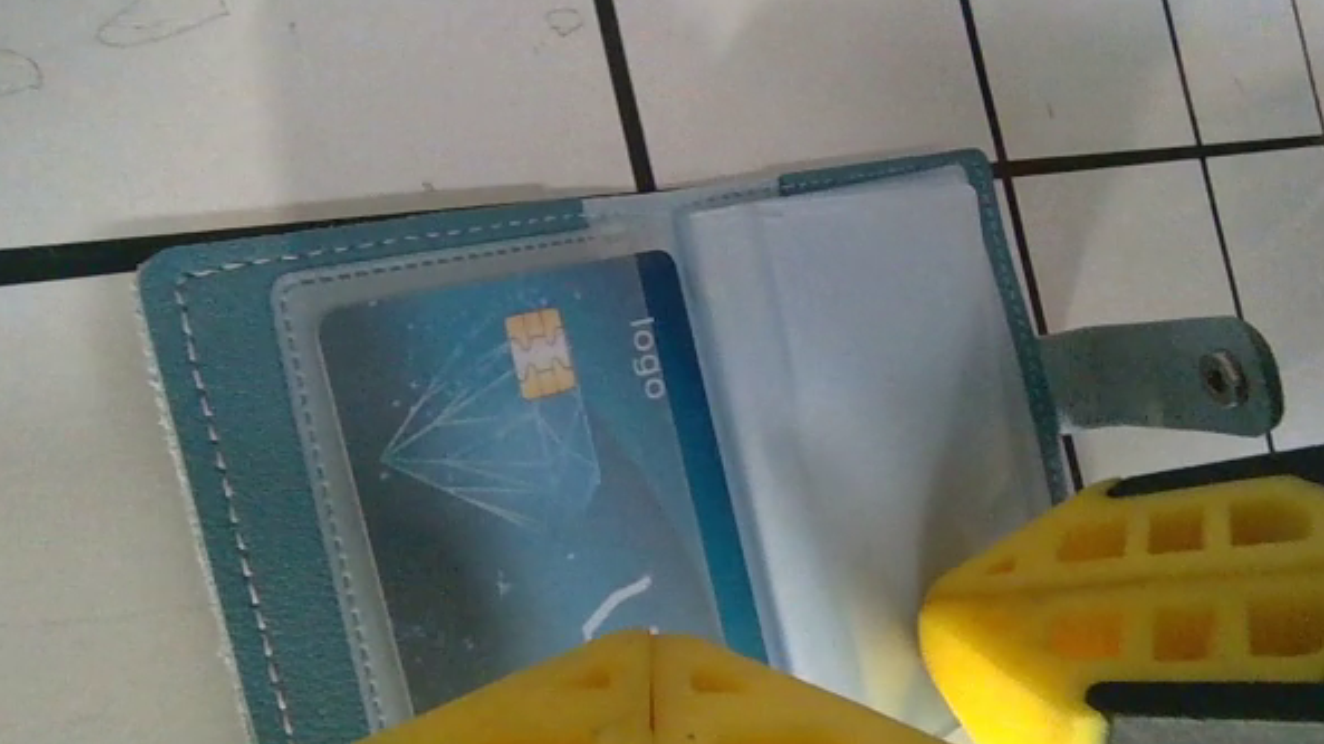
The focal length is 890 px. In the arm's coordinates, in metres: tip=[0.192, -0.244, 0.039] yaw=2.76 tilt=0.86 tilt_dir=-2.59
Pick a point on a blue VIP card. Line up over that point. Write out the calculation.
Blue VIP card: pixel (525, 414)
Going straight down, the gripper lands at: (544, 655)
Error right in the image ≈ -0.004 m
Error up in the image ≈ 0.031 m
Image right, in the arm's axes = (cos(yaw), sin(yaw)) = (cos(2.76), sin(2.76)) = (-0.928, 0.372)
Image up, in the arm's axes = (-sin(yaw), cos(yaw)) = (-0.372, -0.928)
Move = error right × image right + error up × image up = -0.004 × (-0.928, 0.372) + 0.031 × (-0.372, -0.928) = (-0.008, -0.030) m
Goal = tip + move = (0.192, -0.244) + (-0.008, -0.030) = (0.184, -0.274) m
Distance to move = √((-0.008)² + (-0.030)²) = 0.031 m
Lined up before moving (within 0.02 m)? 0.031 ≥ 0.02, so no
